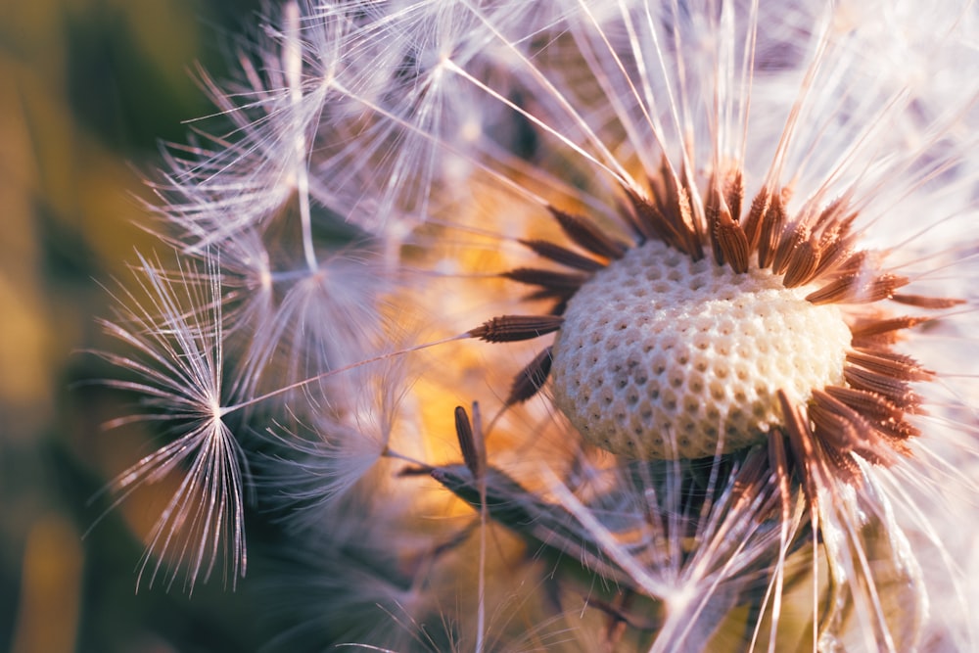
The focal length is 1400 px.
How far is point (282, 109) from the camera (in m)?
0.055
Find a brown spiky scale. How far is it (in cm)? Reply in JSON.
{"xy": [516, 328], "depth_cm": 5.1}
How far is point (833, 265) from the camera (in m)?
0.049
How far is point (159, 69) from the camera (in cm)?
6.3
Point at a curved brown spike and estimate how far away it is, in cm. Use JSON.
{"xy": [800, 447], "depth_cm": 4.6}
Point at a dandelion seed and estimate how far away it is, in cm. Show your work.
Location: (188, 412)
Edges: (156, 265), (206, 577)
Apparent size = √((206 − 156)² + (577 − 265)²) = 316 px
Real size ≈ 1.2 cm
Depth = focal length × real size ÷ apparent size = 1400 × 1.2 ÷ 316 = 5.3 cm
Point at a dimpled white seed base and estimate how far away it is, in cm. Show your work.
Location: (689, 355)
Edges: (551, 370), (848, 341)
Apparent size = √((848 − 551)² + (370 − 341)²) = 298 px
Real size ≈ 1.0 cm
Depth = focal length × real size ÷ apparent size = 1400 × 1.0 ÷ 298 = 4.7 cm
